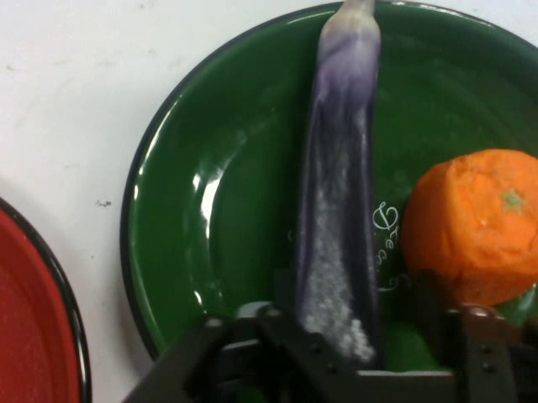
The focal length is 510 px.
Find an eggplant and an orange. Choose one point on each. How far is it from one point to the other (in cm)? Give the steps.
Eggplant: at (341, 167), depth ~ 20.5 cm
Orange: at (474, 227), depth ~ 18.9 cm
Difference across the image ~ 5.2 cm
Depth difference = 20.5 - 18.9 = 1.6 cm
Straight-line distance = sqrt(difference across the image**2 + depth difference**2) = sqrt(5.2**2 + 1.6**2) = 5.4 cm
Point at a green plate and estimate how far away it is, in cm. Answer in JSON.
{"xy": [209, 201], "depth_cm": 24.8}
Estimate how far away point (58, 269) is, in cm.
21.0
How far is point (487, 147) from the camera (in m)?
0.25
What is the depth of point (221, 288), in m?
0.23
